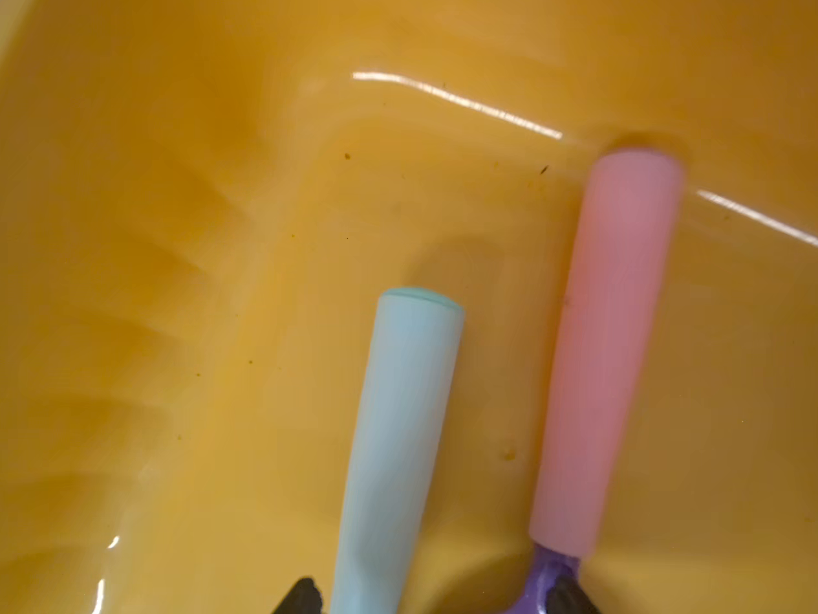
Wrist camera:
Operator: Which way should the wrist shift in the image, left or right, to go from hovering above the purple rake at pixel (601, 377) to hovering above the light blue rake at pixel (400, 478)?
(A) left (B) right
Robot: A
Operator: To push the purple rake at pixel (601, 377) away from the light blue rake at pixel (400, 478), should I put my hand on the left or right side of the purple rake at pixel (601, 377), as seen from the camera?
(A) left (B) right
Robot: A
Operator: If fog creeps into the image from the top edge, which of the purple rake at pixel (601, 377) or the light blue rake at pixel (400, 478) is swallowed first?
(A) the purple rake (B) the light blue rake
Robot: A
